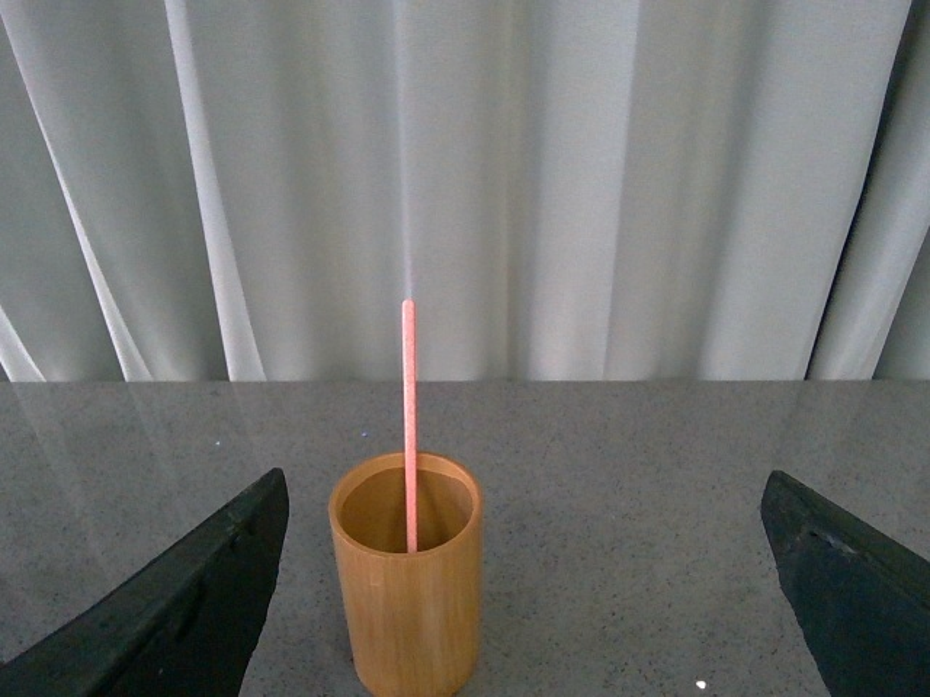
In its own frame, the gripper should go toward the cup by 1 inch left and 7 inches down.
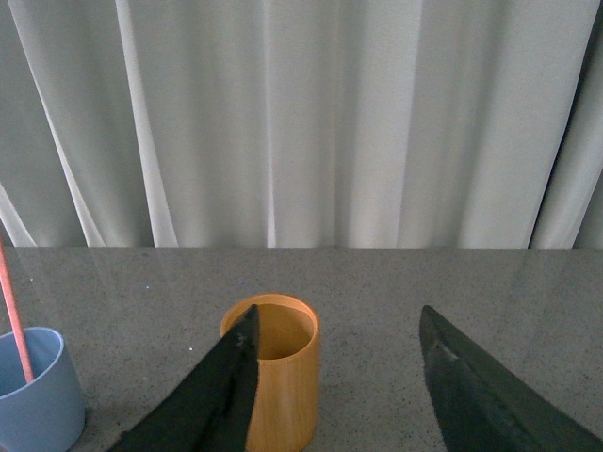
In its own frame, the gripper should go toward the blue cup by 9 inches left and 8 inches down.
